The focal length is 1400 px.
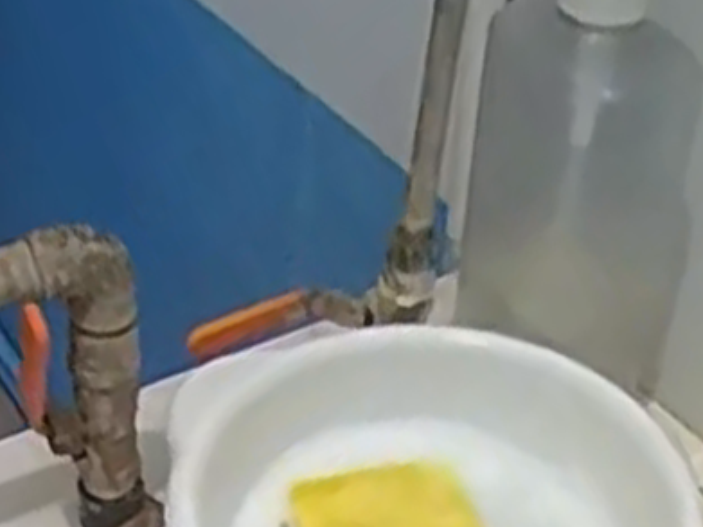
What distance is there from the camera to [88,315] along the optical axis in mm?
550

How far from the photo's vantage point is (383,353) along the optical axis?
61.2 cm

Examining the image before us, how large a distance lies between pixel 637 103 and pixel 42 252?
0.818 feet

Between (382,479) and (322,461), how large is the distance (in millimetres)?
27

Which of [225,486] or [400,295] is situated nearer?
[225,486]

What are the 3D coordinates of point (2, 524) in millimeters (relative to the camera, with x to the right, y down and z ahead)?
(-159, 119, 627)

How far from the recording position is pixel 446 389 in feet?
1.998

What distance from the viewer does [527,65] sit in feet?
2.036

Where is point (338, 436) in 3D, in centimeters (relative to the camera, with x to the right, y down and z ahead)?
(-0.6, 7.6, 61.0)

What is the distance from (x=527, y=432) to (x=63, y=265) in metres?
0.210

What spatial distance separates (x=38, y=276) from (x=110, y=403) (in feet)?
0.243

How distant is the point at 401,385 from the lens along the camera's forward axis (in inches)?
24.07

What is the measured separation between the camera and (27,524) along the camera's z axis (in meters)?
0.627

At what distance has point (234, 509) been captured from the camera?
22.53 inches

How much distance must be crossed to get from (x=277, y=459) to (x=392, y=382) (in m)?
0.061

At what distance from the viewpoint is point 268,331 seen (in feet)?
2.171

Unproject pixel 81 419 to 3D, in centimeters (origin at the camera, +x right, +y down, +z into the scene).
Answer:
(-11.1, 6.5, 57.0)

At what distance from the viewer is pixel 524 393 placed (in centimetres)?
59.9

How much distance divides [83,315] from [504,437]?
188 mm
